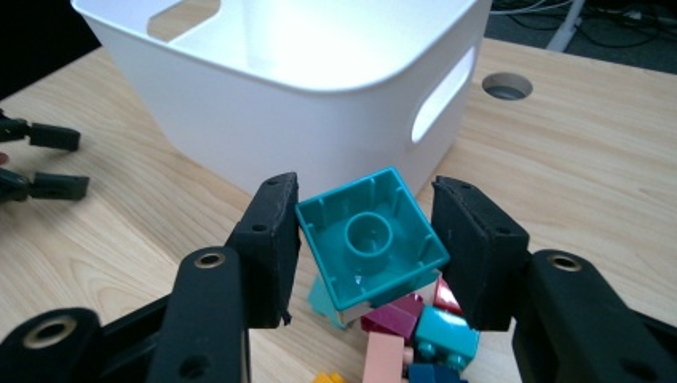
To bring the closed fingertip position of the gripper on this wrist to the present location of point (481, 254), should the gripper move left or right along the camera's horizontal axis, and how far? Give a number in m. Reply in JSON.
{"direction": "right", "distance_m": 0.023}

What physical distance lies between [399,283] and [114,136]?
0.40m

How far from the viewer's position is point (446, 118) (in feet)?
0.77

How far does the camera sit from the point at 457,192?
0.304 feet

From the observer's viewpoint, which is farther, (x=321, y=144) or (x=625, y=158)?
(x=625, y=158)

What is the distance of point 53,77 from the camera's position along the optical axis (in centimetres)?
47.9

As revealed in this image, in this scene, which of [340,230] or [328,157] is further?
[328,157]

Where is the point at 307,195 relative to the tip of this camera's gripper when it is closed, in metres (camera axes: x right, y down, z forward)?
(-0.028, -0.006, 0.106)

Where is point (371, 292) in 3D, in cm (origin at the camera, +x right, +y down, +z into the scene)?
(0.8, 2.4, 8.4)

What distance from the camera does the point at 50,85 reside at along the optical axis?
465 mm

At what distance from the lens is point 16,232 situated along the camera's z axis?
0.31 meters

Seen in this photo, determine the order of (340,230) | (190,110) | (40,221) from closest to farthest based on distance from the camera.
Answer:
1. (340,230)
2. (190,110)
3. (40,221)

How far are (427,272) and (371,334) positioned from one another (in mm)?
117

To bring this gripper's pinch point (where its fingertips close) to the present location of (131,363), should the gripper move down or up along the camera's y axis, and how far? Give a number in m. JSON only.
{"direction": "down", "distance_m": 0.022}

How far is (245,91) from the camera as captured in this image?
0.552ft

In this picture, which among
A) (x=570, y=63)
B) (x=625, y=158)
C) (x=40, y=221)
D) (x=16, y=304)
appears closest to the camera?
(x=16, y=304)

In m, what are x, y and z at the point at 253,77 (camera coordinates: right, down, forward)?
(-0.037, -0.052, 0.155)

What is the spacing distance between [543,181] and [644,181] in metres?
0.07

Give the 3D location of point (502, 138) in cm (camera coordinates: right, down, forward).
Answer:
(15.1, -5.0, 31.6)

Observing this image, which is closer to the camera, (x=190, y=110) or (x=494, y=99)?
(x=190, y=110)

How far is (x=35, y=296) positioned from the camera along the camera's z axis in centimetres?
26.5

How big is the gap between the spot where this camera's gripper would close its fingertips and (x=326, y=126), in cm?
5.9

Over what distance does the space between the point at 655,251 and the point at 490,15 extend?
184.7cm

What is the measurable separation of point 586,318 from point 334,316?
0.575ft

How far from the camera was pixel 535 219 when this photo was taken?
0.26 m

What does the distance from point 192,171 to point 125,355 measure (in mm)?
292

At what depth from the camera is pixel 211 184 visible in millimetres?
319
